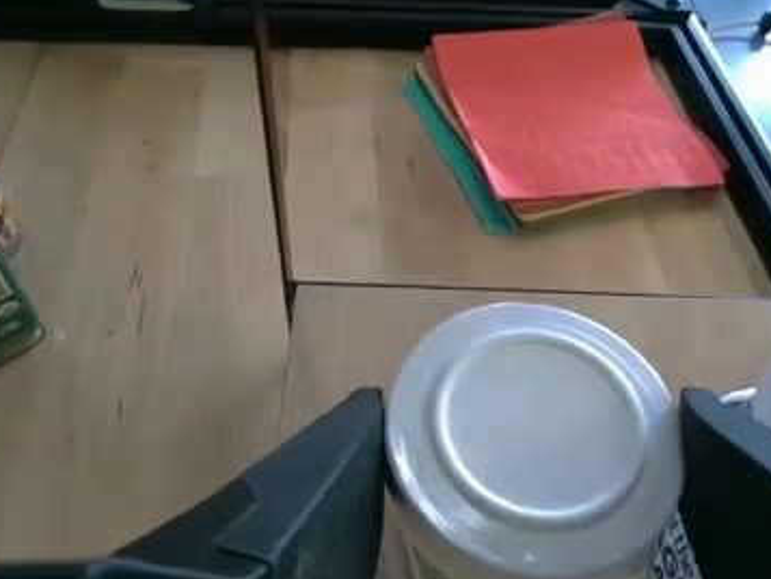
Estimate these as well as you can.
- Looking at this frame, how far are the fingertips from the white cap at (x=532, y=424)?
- That's about 9 mm.
